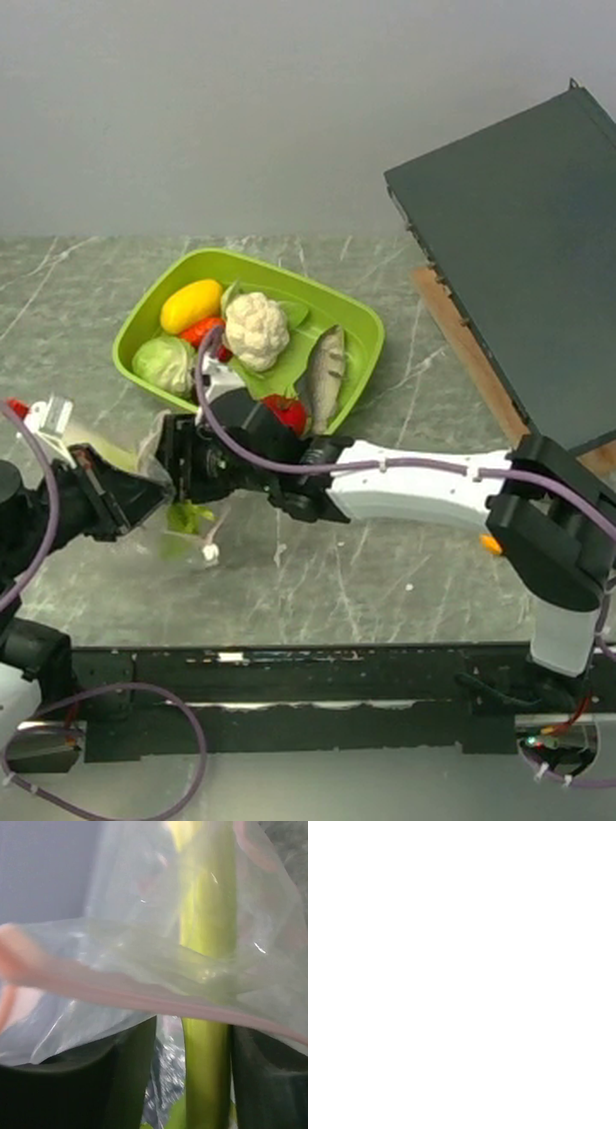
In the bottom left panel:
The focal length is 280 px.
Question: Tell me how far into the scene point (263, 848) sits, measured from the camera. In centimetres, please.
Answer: Roughly 24.4 centimetres

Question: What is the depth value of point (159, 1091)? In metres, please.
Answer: Roughly 0.290 metres

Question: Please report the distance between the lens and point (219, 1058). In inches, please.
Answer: Roughly 4.4 inches

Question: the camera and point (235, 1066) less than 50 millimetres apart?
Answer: No

